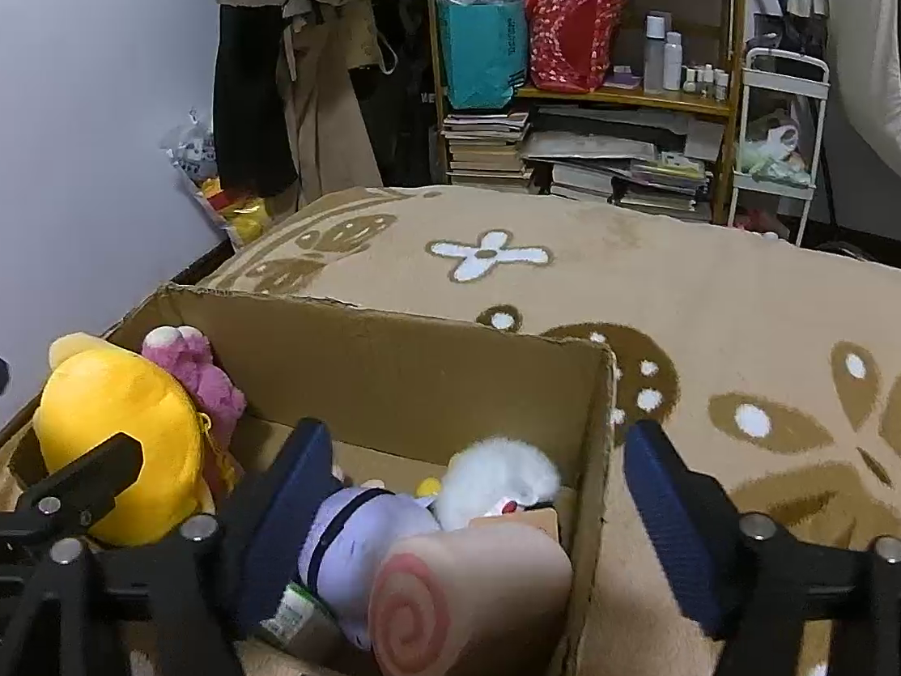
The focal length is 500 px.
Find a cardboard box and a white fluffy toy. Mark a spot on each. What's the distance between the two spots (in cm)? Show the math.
Cardboard box: pixel (416, 359), depth ≈ 22.3 cm
White fluffy toy: pixel (497, 480), depth ≈ 21.6 cm
Gap across the image ≈ 6.6 cm
Depth gap = 22.3 - 21.6 = 0.7 cm
Straight-line distance = √(gap across the image² + depth gap²) = √(6.6² + 0.7²) = 6.6 cm
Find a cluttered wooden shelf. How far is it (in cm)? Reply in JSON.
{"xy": [578, 67], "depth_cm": 100.1}
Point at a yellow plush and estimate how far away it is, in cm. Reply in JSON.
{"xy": [119, 393], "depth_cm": 16.6}
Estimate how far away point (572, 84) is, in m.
1.024
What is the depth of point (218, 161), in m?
1.021
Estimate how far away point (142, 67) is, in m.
0.891
